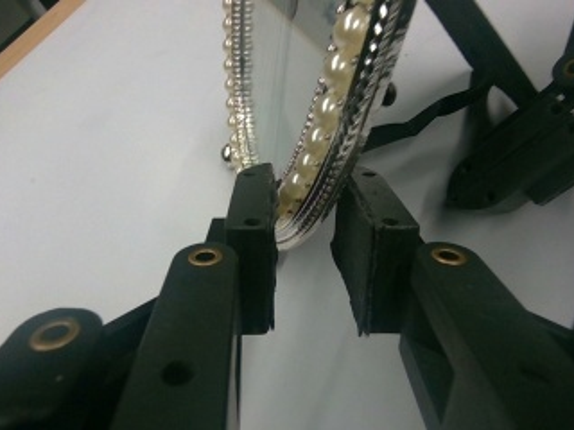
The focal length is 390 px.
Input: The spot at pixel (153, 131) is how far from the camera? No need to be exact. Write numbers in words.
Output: nine inches
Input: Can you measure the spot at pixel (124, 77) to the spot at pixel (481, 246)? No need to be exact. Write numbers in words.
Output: ten inches
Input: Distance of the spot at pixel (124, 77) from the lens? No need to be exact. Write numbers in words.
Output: ten inches
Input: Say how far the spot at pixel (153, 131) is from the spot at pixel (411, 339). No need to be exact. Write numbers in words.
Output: eight inches
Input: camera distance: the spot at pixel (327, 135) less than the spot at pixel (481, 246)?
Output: yes
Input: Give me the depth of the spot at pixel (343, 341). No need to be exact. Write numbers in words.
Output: five inches
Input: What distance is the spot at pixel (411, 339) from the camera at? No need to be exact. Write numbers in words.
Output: three inches
